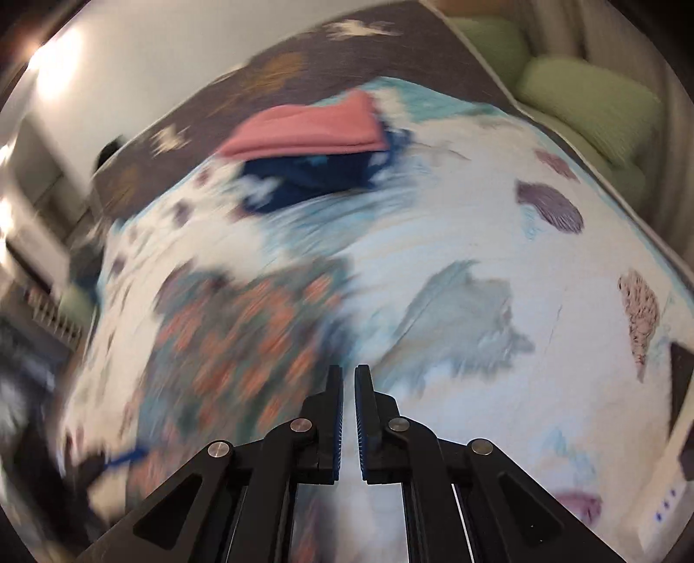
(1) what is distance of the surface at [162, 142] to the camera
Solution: ~863 mm.
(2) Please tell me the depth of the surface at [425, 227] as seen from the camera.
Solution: ~242 mm.
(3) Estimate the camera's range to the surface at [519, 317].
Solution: ~167 mm.
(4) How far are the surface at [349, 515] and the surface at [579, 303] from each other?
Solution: ~235 mm.
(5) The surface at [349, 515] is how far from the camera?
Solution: ~114 mm.
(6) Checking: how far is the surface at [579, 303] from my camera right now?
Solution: ~167 mm.
